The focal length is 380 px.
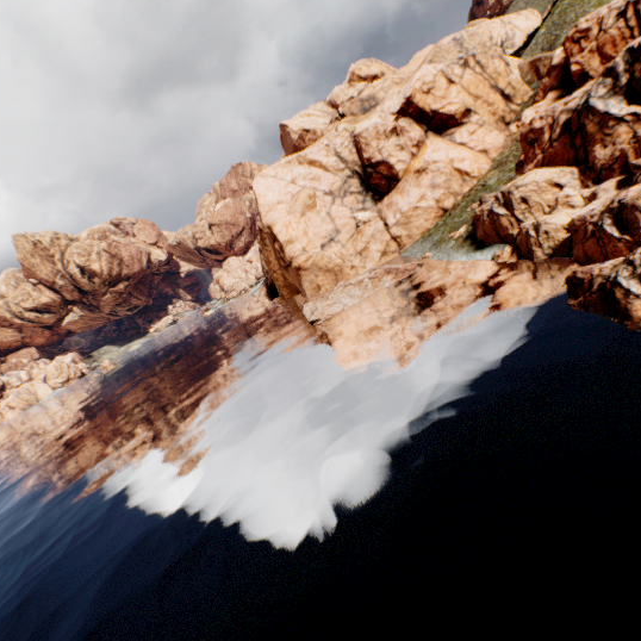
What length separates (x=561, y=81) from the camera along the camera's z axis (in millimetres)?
50480

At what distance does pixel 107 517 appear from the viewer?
20.9 metres

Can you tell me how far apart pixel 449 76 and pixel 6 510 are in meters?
71.6

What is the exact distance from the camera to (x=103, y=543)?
1855 centimetres

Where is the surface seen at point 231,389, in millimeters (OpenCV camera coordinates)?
(-7545, 5808, 31892)

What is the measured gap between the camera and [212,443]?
76.8ft

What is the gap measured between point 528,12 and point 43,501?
345 feet

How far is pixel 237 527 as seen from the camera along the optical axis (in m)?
14.9

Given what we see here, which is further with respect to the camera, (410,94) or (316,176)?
(316,176)

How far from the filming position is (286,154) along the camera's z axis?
76899mm

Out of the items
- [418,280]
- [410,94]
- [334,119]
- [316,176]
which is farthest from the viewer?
[334,119]

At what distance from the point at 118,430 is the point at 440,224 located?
42186 millimetres

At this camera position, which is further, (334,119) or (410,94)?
(334,119)

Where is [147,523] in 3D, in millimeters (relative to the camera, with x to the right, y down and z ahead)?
(-8563, 10021, 18319)

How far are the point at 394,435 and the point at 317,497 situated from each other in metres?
3.94

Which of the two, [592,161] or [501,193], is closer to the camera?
[592,161]

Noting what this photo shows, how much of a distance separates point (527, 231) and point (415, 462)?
65.1ft

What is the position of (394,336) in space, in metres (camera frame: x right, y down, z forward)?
(4.90, 1.08, 25.49)

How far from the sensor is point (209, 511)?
1678cm

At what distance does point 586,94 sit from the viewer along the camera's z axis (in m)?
26.9

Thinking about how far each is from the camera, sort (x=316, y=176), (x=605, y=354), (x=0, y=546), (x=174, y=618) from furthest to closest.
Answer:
(x=316, y=176)
(x=0, y=546)
(x=605, y=354)
(x=174, y=618)

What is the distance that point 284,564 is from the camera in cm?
1213

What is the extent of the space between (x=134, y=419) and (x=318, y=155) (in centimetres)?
4647
